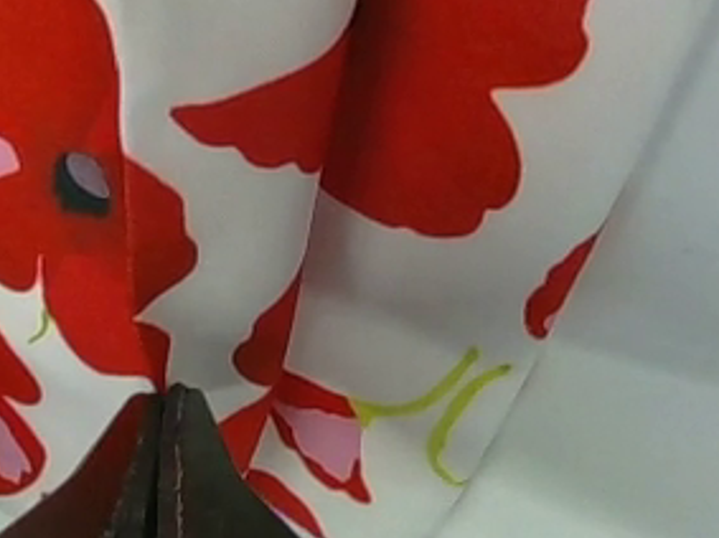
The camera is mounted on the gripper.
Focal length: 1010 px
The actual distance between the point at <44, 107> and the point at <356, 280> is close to 5.2 cm.
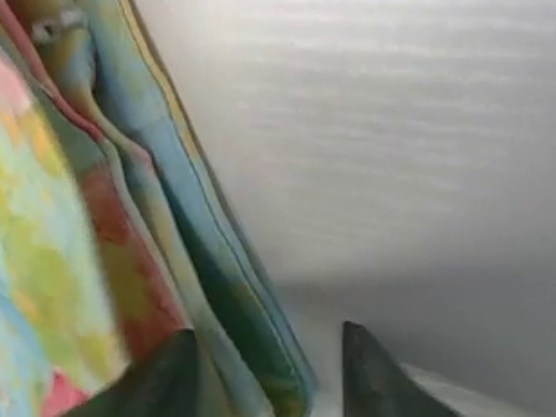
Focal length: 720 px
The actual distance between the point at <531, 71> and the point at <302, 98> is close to 4.4 cm.
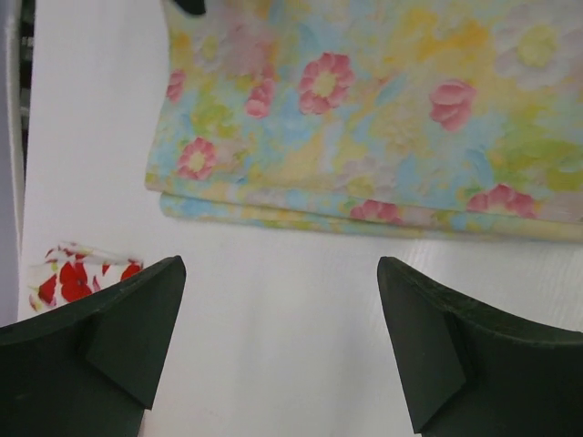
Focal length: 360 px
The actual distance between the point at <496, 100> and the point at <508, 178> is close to 5.3 cm.
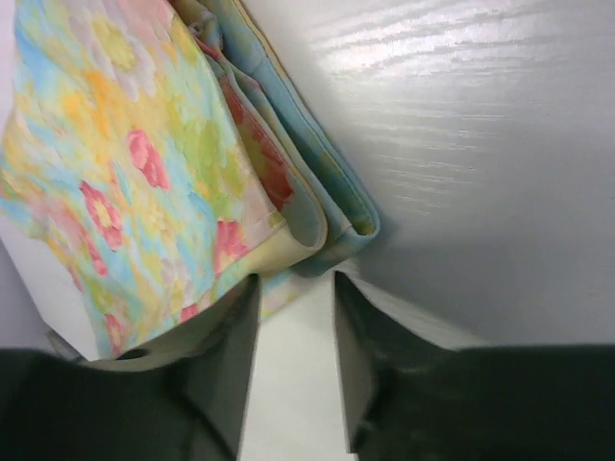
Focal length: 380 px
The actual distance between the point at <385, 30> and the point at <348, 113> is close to 2.8 cm.
